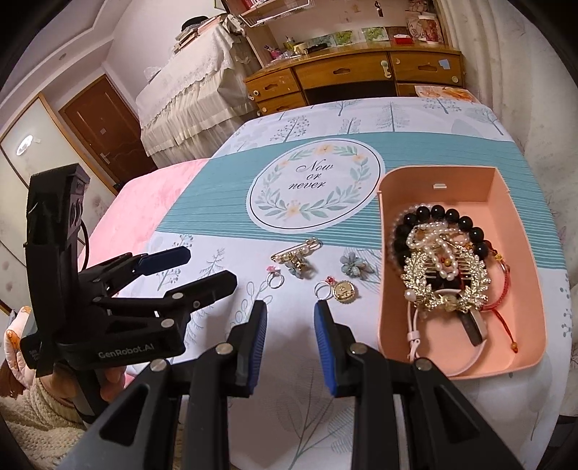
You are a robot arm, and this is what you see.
What's the camera depth reading for the surface at (456,193)? In m, please.
Answer: ~0.171 m
Need to know how much deeper the surface at (141,132) is than the surface at (191,90). In m, please.
Answer: ~0.599 m
Work out how far the surface at (209,362) is from the camera's viewpoint. In m, please.
Answer: ~0.069 m
What distance is there between the surface at (456,193) and the surface at (365,140)? In m, please.
Answer: ~0.181 m
What distance separates the surface at (266,187) from the camera? In m, please.
Answer: ~0.321 m
